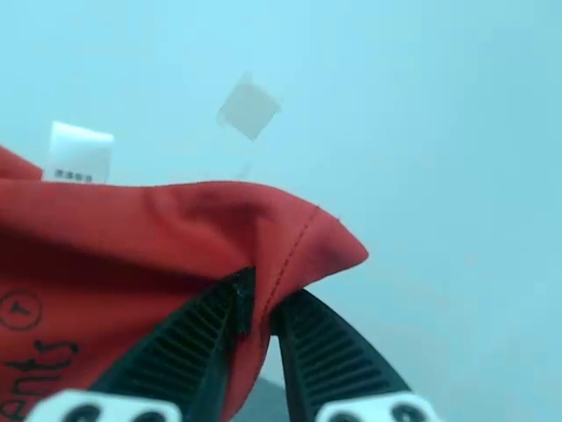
Quick one: depth of the spot at (446, 291)? I need it in centimetres. Use a full sentence. Answer: Seen from the camera, the spot at (446, 291) lies at a depth of 63.3 cm.
Distance of the spot at (88, 66) from the lens? I need it in centimetres. Use a full sentence. Answer: From the viewpoint of this photo, the spot at (88, 66) is 48.2 cm away.
Checking: how far is the spot at (512, 117) from the spot at (174, 83)? I need it in centimetres. Use a full sentence. Answer: The spot at (512, 117) and the spot at (174, 83) sit about 46.1 cm from each other.
How far back from the lens is the spot at (512, 117)? I need it in centimetres. Use a full sentence. Answer: From where the picture was taken, the spot at (512, 117) is about 55.5 cm away.
Could you estimate how far the spot at (447, 52) is from the camera? I need it in centimetres. Use a full sentence. Answer: The depth of the spot at (447, 52) is 52.3 cm.
